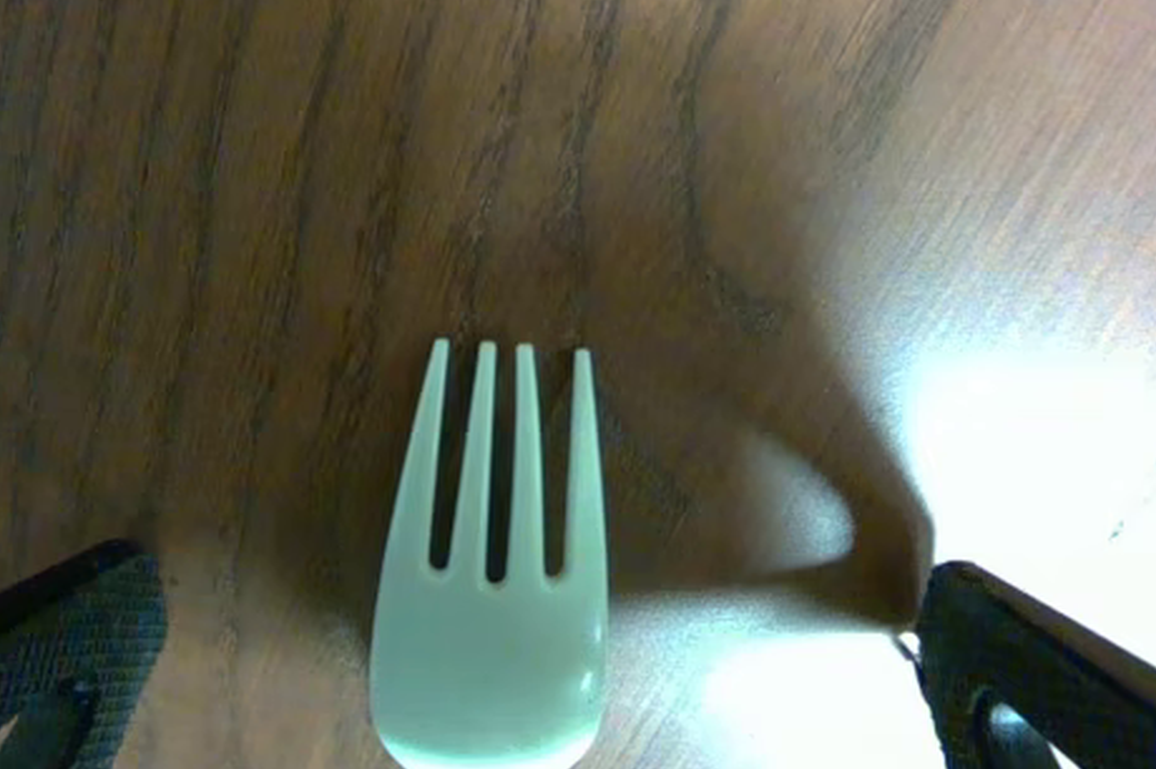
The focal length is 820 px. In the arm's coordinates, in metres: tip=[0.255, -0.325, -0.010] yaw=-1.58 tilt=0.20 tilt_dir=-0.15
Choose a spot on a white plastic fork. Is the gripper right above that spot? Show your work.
White plastic fork: pixel (486, 647)
Going straight down, the gripper lands at: (531, 617)
Gap right in the image ≈ -0.005 m
Gap up in the image ≈ 0.003 m
Image right, in the arm's axes = (cos(yaw), sin(yaw)) = (cos(-1.58), sin(-1.58)) = (-0.009, -1.000)
Image up, in the arm's axes = (-sin(yaw), cos(yaw)) = (1.000, -0.009)
Move = gap right × image right + gap up × image up = -0.005 × (-0.009, -1.000) + 0.003 × (1.000, -0.009) = (0.003, 0.005) m
New position = tip + move = (0.255, -0.325) + (0.003, 0.005) = (0.258, -0.320) m
Distance to move = √(0.003² + 0.005²) = 0.006 m
Lined up (within 0.02 m)? 0.006 < 0.02, so yes
